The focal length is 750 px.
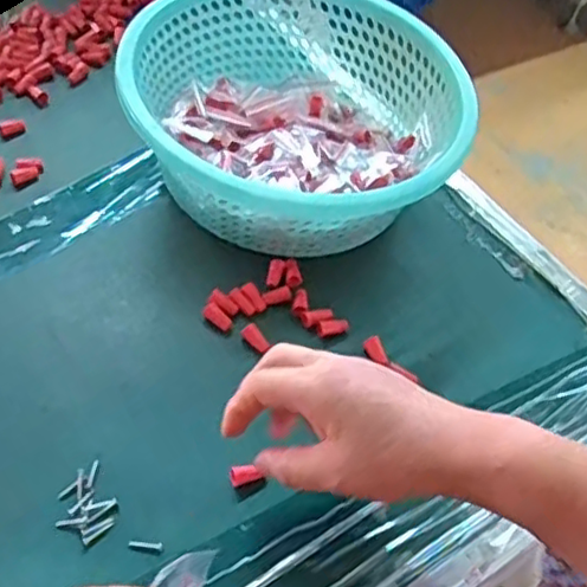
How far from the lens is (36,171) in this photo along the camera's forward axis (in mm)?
639

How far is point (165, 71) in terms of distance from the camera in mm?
635

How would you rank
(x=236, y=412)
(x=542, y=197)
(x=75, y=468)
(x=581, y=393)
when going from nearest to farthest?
(x=236, y=412), (x=75, y=468), (x=581, y=393), (x=542, y=197)

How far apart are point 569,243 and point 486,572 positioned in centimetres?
146.4

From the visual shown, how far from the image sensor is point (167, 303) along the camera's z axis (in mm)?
567

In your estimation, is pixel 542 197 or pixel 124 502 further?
pixel 542 197

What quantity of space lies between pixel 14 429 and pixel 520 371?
36.0 cm

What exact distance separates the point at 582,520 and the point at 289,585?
0.595 feet

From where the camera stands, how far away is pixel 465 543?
18.56 inches

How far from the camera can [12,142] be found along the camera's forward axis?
2.181 feet

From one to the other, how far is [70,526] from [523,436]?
272 millimetres

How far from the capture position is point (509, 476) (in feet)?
1.186

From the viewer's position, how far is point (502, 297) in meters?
0.604

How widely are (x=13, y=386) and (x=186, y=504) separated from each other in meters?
0.149

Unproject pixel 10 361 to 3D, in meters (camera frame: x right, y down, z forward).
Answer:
(-0.200, 0.048, 0.523)

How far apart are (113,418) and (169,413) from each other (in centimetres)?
3.8

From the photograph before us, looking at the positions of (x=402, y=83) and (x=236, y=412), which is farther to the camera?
(x=402, y=83)

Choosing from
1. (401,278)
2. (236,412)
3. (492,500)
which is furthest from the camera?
(401,278)

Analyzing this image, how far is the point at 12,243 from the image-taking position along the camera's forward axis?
1.949 ft

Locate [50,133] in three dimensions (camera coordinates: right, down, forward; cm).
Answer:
(-22.0, -14.5, 67.7)

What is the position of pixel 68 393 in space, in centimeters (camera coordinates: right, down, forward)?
(-15.4, 6.8, 50.7)

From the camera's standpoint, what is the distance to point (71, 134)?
680mm

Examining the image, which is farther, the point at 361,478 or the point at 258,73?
the point at 258,73
